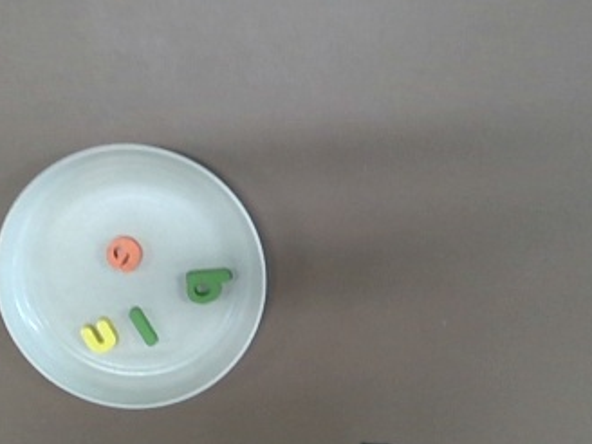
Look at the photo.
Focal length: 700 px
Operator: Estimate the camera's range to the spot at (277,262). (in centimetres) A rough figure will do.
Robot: 52 cm.
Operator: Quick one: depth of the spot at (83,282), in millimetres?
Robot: 515 mm.
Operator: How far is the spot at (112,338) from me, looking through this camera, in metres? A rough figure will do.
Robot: 0.52 m.
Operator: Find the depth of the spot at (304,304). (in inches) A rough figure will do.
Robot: 21 in.
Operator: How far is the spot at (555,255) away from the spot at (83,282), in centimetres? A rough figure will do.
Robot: 35 cm.
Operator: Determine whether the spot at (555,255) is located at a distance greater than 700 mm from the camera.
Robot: No.
